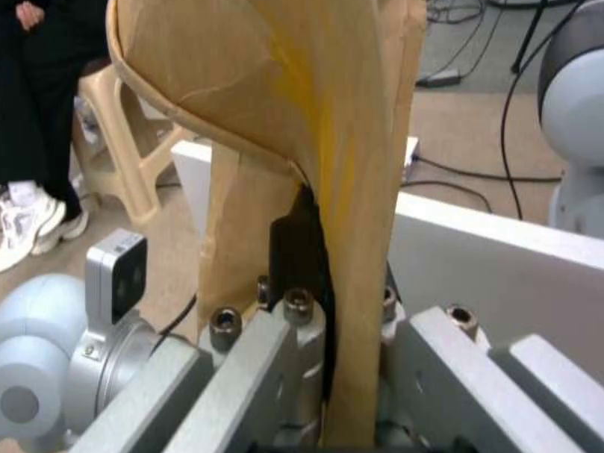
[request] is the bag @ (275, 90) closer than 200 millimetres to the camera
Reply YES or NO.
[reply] YES.
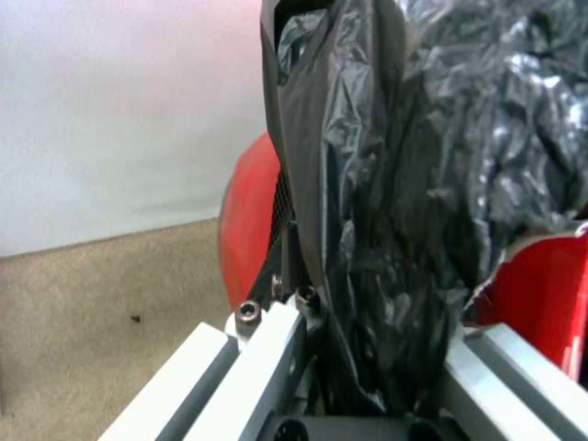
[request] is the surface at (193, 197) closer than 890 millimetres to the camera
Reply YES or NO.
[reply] YES.
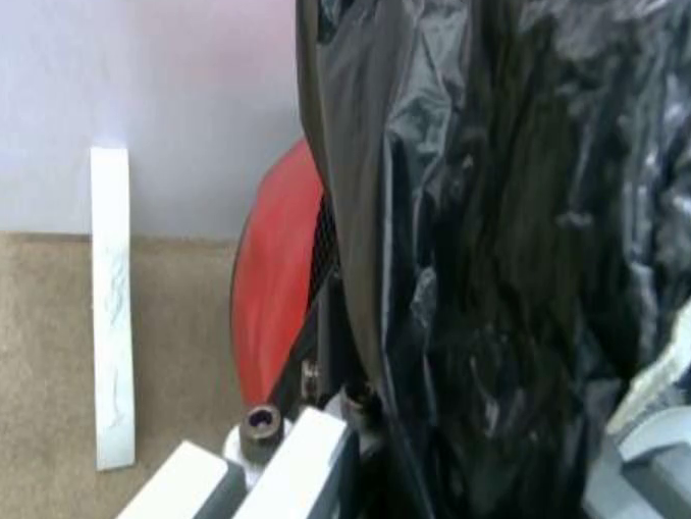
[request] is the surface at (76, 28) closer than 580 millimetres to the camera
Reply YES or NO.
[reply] YES.
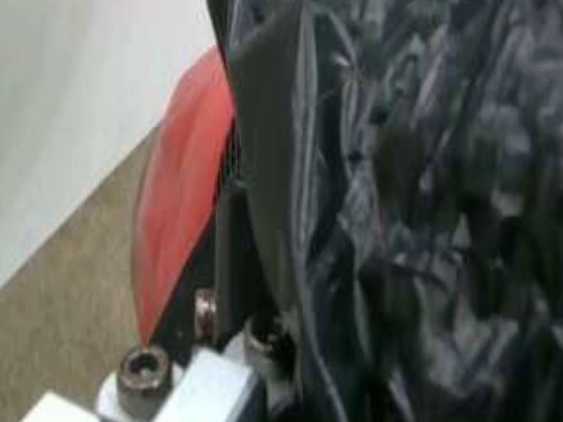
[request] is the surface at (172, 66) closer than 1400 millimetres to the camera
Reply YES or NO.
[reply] YES.
